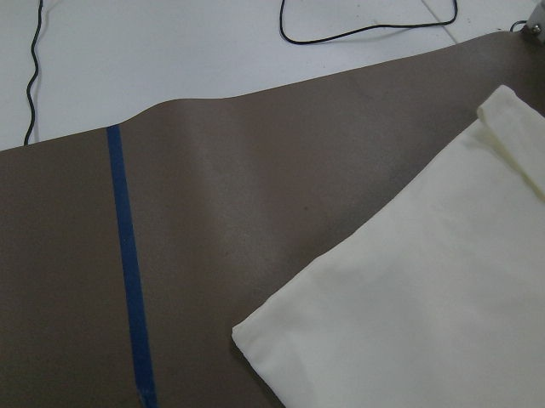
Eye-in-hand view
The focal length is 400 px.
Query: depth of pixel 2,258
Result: 0.260m
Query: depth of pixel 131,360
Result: 0.226m
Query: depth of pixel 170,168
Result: 0.291m
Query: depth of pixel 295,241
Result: 0.260m
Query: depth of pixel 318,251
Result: 0.257m
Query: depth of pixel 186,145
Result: 0.301m
